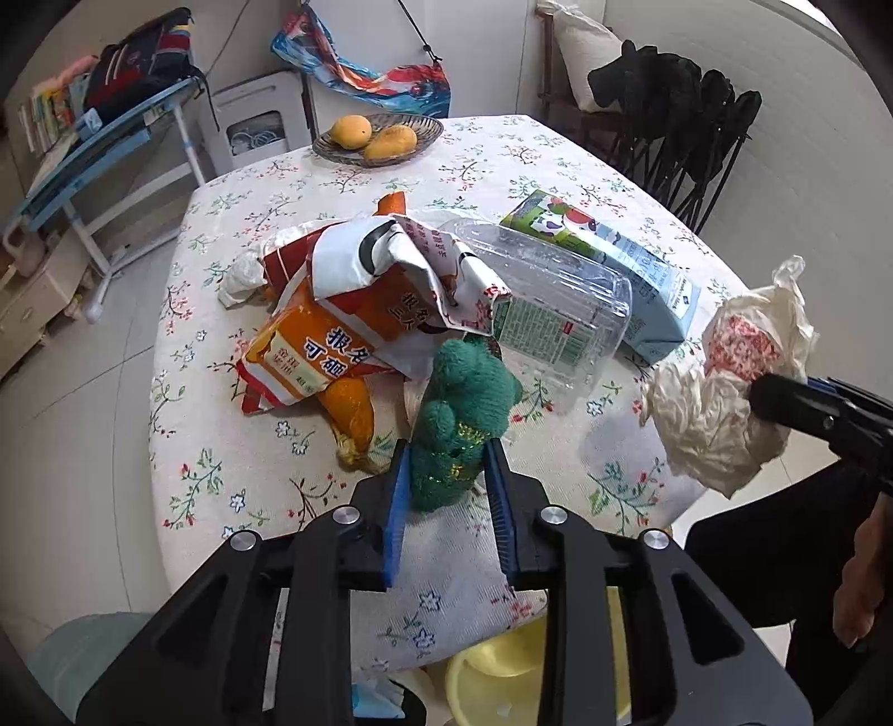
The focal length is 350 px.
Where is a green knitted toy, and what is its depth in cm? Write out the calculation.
Position in the image: (473, 391)
Edge pixels: (418, 414), (494, 437)
Size in the image = √((494 - 418)² + (437 - 414)²) = 79 px
Real size ≈ 2.6 cm
Distance = focal length × real size / size in the image = 350 × 2.6 / 79 = 11.5 cm
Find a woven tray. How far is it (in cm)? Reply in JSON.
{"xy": [426, 127], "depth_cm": 34.4}
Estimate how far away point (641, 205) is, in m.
0.292
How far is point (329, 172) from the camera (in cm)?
30.8
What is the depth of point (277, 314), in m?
0.147
